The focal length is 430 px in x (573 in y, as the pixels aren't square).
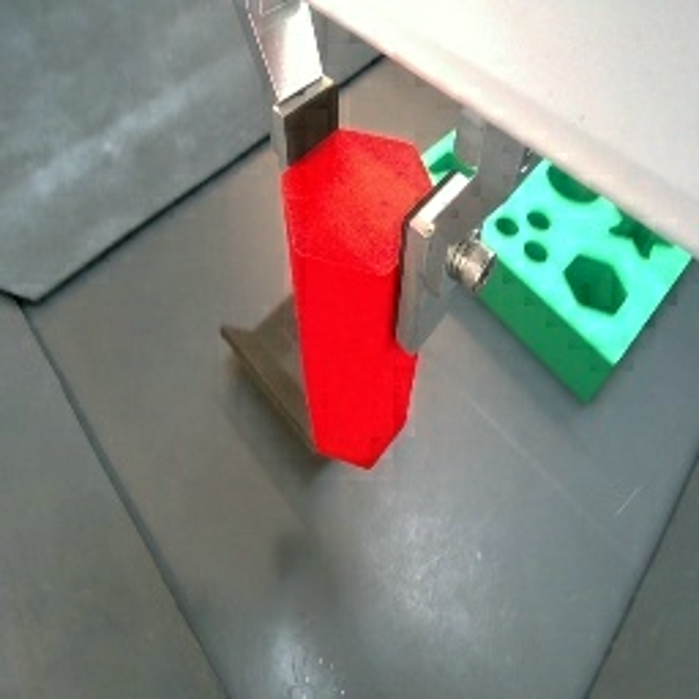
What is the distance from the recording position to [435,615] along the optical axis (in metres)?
0.295

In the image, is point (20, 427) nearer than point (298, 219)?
No

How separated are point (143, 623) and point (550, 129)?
0.982ft

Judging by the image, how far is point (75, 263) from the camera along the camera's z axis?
0.429 m

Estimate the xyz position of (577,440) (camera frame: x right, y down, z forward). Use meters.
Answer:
(0.195, 0.057, 0.350)

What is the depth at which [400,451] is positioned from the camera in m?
0.349

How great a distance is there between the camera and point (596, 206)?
0.400 m

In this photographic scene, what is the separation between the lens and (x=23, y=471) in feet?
0.963

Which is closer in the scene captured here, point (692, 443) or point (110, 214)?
point (692, 443)

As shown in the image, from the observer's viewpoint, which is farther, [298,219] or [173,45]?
[173,45]

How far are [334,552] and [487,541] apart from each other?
0.114 meters

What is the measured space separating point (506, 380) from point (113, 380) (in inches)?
13.81

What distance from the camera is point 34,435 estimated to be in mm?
317

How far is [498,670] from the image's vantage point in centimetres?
28.0

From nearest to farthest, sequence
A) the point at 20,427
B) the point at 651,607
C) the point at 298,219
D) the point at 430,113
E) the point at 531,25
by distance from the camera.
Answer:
the point at 531,25 → the point at 298,219 → the point at 651,607 → the point at 20,427 → the point at 430,113

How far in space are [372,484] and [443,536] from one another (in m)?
0.060

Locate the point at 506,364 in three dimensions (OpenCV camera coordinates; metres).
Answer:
(0.149, 0.010, 0.384)

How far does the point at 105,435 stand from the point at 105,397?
2.9 cm

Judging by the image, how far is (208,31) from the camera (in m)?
0.489

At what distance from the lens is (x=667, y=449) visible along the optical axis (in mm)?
346

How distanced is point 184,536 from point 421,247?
0.284 meters

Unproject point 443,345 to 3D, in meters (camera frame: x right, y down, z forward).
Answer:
(0.094, -0.003, 0.394)

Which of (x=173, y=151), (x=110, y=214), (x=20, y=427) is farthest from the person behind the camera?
(x=173, y=151)
